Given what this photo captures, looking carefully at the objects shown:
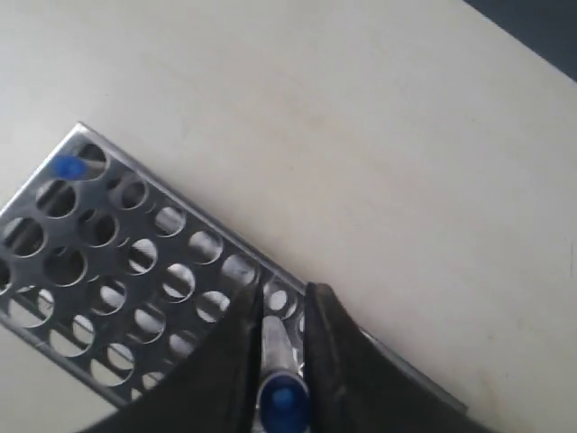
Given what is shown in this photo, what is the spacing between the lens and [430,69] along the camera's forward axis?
370 mm

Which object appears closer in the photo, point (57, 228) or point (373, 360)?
point (373, 360)

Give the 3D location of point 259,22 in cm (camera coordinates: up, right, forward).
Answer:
(14.0, -2.2, 35.6)

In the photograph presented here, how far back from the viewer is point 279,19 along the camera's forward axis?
35.8 cm

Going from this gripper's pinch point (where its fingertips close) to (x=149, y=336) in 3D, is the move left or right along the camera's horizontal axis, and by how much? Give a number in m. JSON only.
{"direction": "left", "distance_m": 0.073}

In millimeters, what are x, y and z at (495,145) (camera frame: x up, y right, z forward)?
(43, 171, 367)

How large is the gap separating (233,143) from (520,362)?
0.911ft

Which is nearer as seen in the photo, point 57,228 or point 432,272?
point 57,228

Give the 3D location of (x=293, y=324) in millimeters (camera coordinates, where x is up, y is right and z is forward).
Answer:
(-69, 3, 245)

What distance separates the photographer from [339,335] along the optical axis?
8.9cm

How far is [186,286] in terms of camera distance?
0.801ft

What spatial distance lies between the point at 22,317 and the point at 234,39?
0.791ft

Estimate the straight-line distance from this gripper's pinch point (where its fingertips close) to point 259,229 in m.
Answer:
0.22

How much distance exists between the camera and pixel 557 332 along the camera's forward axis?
35.2 cm

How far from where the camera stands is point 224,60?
0.35 metres

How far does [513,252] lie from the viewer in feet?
1.17

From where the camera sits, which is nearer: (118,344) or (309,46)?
(118,344)

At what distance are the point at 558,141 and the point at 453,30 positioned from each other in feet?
0.42

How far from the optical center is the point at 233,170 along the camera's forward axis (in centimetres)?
33.9

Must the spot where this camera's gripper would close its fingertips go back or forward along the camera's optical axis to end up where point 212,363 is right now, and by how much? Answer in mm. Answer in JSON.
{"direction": "back", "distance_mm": 42}

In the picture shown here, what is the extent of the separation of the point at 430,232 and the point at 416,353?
92 millimetres

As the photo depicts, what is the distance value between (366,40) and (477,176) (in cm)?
14.3

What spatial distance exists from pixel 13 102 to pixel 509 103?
0.39m

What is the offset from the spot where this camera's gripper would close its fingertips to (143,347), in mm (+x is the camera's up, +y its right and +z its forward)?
(-47, -75, 116)

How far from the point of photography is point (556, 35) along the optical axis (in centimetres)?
38.4

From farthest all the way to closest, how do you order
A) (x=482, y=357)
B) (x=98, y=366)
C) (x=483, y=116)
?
1. (x=483, y=116)
2. (x=482, y=357)
3. (x=98, y=366)

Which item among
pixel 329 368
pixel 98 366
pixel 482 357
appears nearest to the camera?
pixel 329 368
